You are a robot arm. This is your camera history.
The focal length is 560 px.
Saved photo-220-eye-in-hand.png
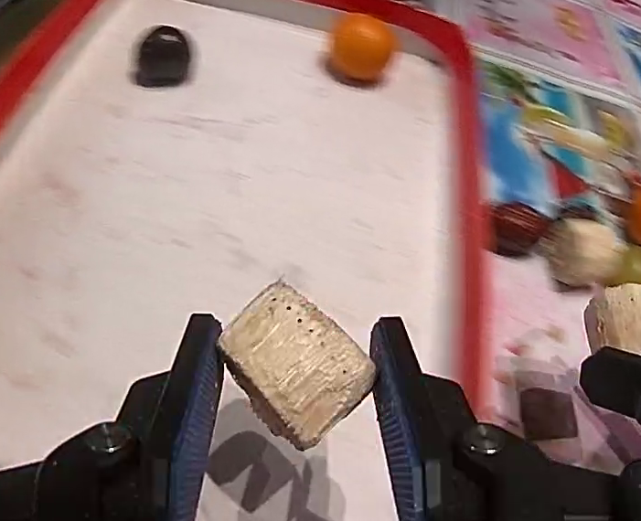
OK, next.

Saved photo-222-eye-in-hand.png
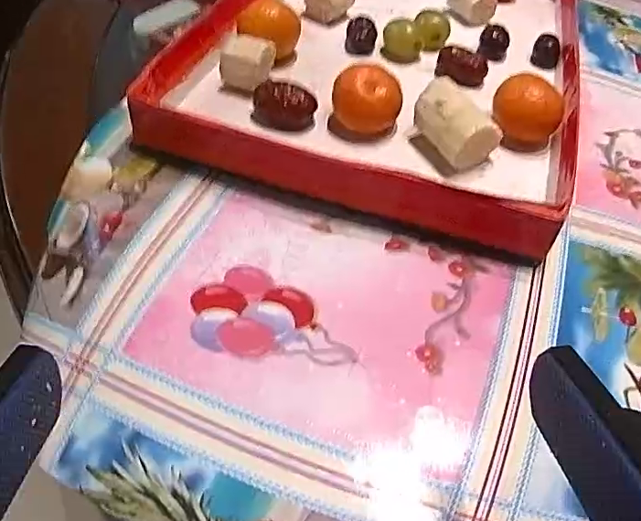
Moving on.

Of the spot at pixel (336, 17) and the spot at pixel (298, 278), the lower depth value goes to the spot at pixel (298, 278).
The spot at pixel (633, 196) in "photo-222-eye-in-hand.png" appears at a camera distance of 9.9 inches.
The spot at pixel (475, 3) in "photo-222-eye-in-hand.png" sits 12.9 inches from the camera.
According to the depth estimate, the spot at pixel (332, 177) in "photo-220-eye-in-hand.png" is 9.6 inches from the camera.
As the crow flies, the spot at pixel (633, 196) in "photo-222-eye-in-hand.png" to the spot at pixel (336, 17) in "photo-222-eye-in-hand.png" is 8.5 inches.
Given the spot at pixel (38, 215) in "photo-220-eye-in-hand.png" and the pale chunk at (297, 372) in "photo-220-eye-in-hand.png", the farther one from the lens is the spot at pixel (38, 215) in "photo-220-eye-in-hand.png".
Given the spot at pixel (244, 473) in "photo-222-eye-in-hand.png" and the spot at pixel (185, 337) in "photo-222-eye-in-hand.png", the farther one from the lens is the spot at pixel (185, 337) in "photo-222-eye-in-hand.png".
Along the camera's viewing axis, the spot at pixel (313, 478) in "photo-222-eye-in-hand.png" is 6.6 inches out.
